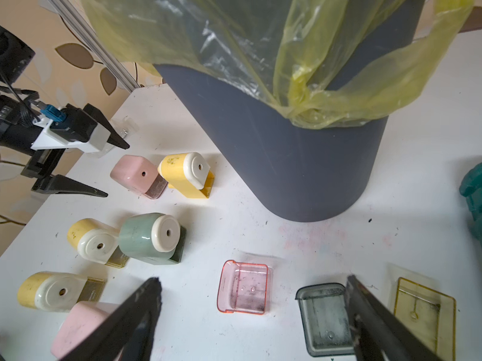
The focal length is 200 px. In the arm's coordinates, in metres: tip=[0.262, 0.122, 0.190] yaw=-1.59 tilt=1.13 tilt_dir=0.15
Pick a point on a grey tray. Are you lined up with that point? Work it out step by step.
Grey tray: pixel (321, 319)
Spot straight below the gripper: (306, 320)
Gap right in the image ~ 0.018 m
Gap up in the image ~ 0.000 m
Image right, in the arm's axes = (cos(yaw), sin(yaw)) = (cos(-1.59), sin(-1.59)) = (-0.019, -1.000)
Image up, in the arm's axes = (-sin(yaw), cos(yaw)) = (1.000, -0.019)
Move = gap right * image right + gap up * image up = 0.018 * (-0.019, -1.000) + 0.000 * (1.000, -0.019) = (0.000, -0.018) m
New position = tip + move = (0.262, 0.122) + (0.000, -0.018) = (0.262, 0.104) m
Distance to move = sqrt(0.000**2 + (-0.018)**2) = 0.018 m
Lined up (within 0.02 m)? 0.018 < 0.02, so yes
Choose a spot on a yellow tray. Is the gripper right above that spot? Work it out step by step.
Yellow tray: pixel (424, 309)
Spot straight below the gripper: (306, 320)
Gap right in the image ~ 0.121 m
Gap up in the image ~ 0.006 m
Image right, in the arm's axes = (cos(yaw), sin(yaw)) = (cos(-1.59), sin(-1.59)) = (-0.019, -1.000)
Image up, in the arm's axes = (-sin(yaw), cos(yaw)) = (1.000, -0.019)
Move = gap right * image right + gap up * image up = 0.121 * (-0.019, -1.000) + 0.006 * (1.000, -0.019) = (0.004, -0.121) m
New position = tip + move = (0.262, 0.122) + (0.004, -0.121) = (0.266, 0.001) m
Distance to move = sqrt(0.004**2 + (-0.121)**2) = 0.121 m
Lined up (within 0.02 m)? 0.121 >= 0.02, so no
